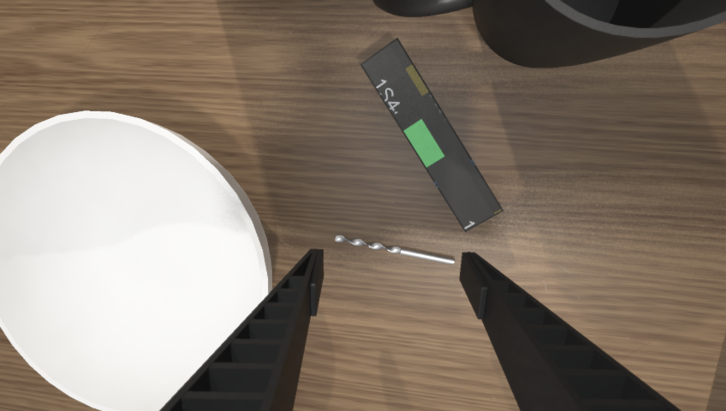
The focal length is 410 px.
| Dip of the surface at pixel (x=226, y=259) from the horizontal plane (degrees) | 7 deg |
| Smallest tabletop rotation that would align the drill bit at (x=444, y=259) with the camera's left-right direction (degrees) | 9 deg |
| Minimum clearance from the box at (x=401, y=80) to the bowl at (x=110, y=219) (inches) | 3.0 inches |
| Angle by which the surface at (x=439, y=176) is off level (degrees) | 0 deg |
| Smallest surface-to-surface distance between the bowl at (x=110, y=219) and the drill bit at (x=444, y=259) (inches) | 1.5 inches |
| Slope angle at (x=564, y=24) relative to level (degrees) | 90 deg |
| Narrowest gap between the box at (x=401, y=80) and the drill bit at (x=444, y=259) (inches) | 0.9 inches |
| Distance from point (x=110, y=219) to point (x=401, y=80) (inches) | 7.5 inches |
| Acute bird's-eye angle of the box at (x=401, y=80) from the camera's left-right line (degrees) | 57 deg |
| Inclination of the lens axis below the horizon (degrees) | 75 deg |
